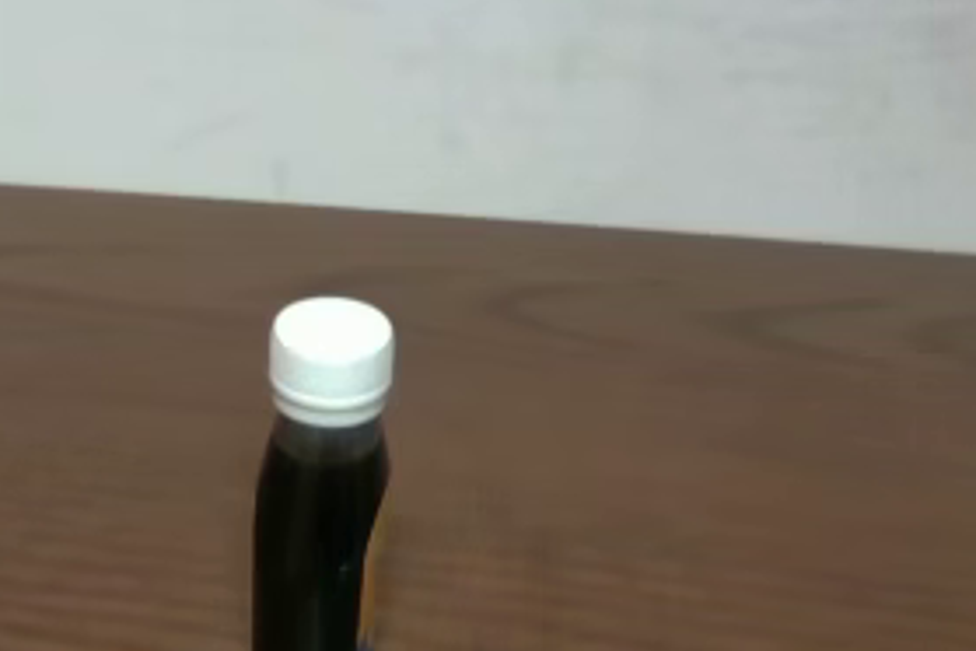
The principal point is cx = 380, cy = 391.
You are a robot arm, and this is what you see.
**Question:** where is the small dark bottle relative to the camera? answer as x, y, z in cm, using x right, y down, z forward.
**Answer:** (-1.5, 2.2, 28.0)

